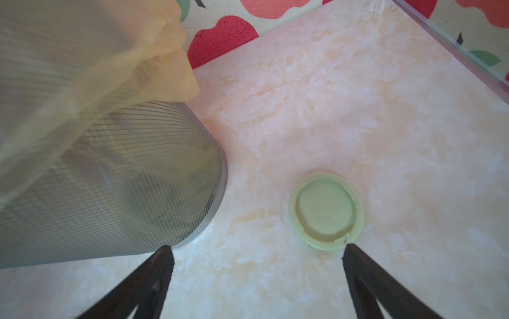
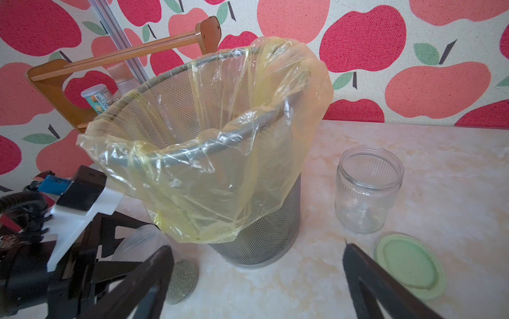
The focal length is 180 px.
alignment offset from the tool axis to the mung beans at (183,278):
Left by 12 centimetres, then down by 20 centimetres.
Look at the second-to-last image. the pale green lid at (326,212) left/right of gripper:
Right.
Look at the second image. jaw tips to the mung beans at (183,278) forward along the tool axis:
11 centimetres.
